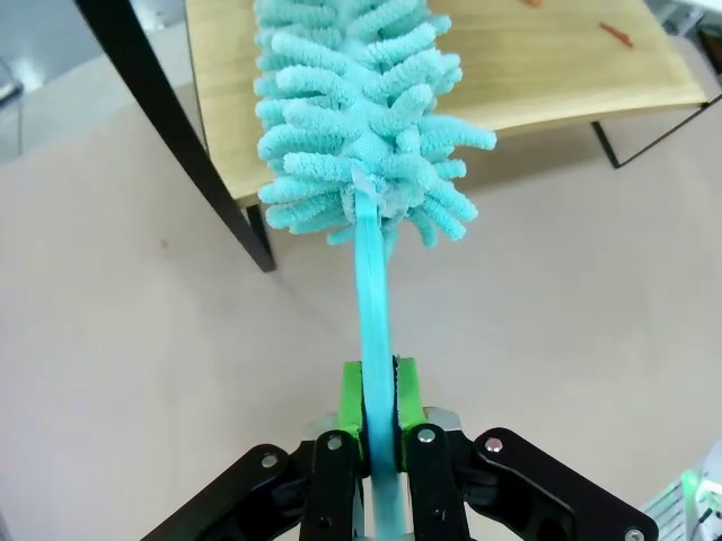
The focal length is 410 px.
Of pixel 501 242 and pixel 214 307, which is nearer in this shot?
pixel 214 307

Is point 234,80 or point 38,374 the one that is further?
point 38,374

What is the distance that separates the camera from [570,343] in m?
0.368

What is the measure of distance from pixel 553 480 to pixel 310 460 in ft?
0.205

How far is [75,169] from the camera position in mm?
343

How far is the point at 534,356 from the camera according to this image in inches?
14.23

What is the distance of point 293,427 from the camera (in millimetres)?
329

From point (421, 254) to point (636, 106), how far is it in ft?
0.737

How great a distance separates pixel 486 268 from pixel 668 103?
226 mm

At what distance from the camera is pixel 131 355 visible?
1.061ft

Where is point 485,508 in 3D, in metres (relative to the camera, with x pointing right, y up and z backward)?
(0.033, -0.063, -0.094)

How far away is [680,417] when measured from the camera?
368mm

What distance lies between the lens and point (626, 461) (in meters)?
0.352

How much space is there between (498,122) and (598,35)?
5.92 inches

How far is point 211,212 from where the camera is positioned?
352 mm

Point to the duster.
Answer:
(361, 135)

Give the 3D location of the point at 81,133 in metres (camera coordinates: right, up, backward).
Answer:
(-0.302, 0.154, -0.350)

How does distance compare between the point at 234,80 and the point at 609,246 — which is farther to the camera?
the point at 609,246
